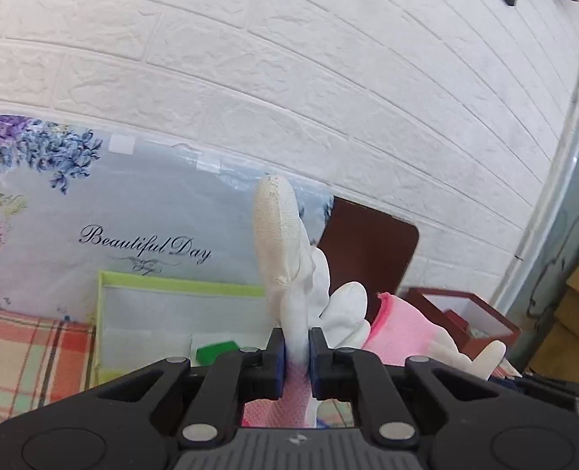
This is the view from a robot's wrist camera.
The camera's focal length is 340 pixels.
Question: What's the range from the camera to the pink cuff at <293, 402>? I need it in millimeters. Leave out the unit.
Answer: 117

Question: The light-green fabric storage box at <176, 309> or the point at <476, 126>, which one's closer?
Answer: light-green fabric storage box at <176, 309>

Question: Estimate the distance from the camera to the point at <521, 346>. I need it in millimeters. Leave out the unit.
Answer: 1153

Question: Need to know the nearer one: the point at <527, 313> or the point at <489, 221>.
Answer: point at <489, 221>

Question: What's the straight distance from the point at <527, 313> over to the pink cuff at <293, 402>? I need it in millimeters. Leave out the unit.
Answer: 1313

